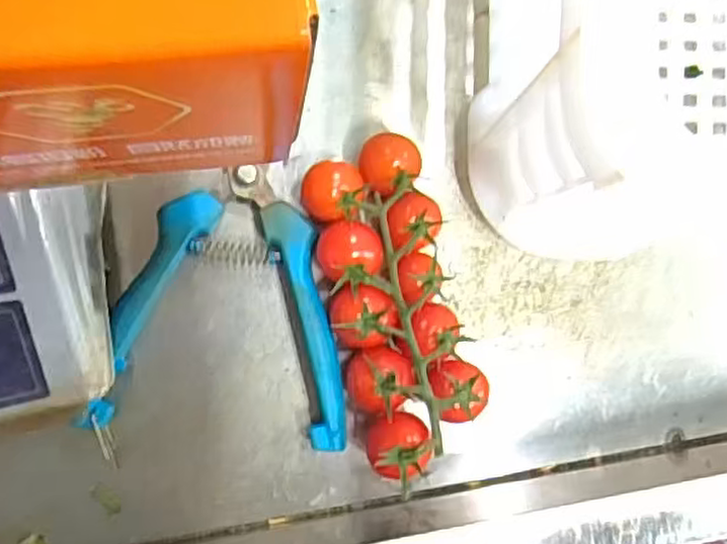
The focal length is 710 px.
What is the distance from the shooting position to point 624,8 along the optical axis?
31.5 cm

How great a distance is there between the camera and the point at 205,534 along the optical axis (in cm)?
30.1

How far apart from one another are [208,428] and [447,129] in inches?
6.65

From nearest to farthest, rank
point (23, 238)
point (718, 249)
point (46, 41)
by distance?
point (46, 41) → point (23, 238) → point (718, 249)

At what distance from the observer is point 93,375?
25.7 cm

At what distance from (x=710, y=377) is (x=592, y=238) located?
0.285 feet

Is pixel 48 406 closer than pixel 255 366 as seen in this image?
Yes

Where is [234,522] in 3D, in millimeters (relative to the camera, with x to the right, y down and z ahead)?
(-54, 106, 301)

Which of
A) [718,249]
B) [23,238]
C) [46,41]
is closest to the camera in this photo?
[46,41]

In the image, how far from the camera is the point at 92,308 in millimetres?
263

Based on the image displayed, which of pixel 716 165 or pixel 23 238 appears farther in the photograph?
pixel 716 165

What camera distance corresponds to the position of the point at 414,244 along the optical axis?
11.57 inches

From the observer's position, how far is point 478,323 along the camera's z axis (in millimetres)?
323

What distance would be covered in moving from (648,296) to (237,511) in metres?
0.211

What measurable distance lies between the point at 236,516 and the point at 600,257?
0.200 metres

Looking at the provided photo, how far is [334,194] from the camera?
0.293 meters

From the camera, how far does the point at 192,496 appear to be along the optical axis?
300mm

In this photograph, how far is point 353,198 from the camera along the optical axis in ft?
0.966

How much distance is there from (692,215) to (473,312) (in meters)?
0.113

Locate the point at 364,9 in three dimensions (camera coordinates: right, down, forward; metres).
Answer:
(0.000, -0.119, 0.325)

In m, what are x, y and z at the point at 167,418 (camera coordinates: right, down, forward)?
(-0.083, 0.062, 0.302)
